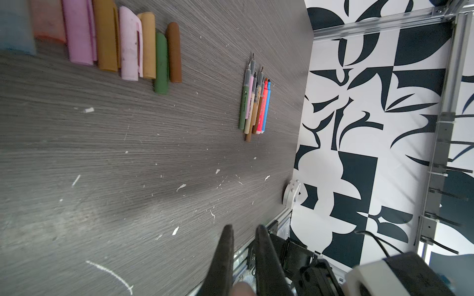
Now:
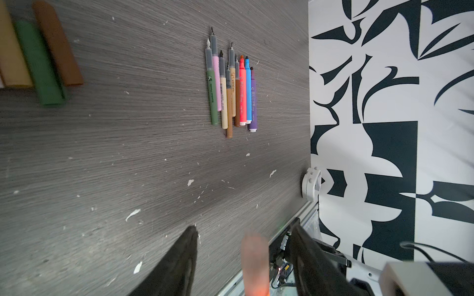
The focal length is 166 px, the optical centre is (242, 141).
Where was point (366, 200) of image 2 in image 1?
[330, 214]
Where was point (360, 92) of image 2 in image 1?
[340, 125]
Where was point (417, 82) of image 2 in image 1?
[381, 128]
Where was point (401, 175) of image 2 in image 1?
[360, 198]
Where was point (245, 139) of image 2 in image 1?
[255, 145]
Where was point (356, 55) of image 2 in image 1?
[342, 96]
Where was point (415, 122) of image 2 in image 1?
[376, 158]
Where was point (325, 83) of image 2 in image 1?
[314, 111]
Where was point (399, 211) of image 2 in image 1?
[354, 226]
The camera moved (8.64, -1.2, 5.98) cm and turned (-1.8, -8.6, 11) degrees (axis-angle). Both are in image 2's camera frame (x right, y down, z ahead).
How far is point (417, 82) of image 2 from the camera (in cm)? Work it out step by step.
Match in image 1: (381, 128)
Lens distortion: small
With the camera's turn undone = (381, 128) rotated by (1.8, 8.6, -11) degrees = (424, 87)
Parallax in x = 424 - 417 = 7 px, too small to triangulate
Estimated depth ≈ 48.5 cm
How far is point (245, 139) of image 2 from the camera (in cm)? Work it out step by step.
Match in image 1: (255, 145)
Lens distortion: small
With the camera's turn undone = (255, 145) rotated by (1.8, 8.6, -11) degrees = (280, 135)
Parallax in x = 280 - 245 = 35 px
Pixels from centre = 280 - 242 = 38 px
Depth = (focal length * move right - pixels from centre * move ahead) / parallax = (166 * 8.64 - 38 * 5.98) / 35 = (1434.24 - 227.24) / 35 = 1207 / 35 = 34.5 cm
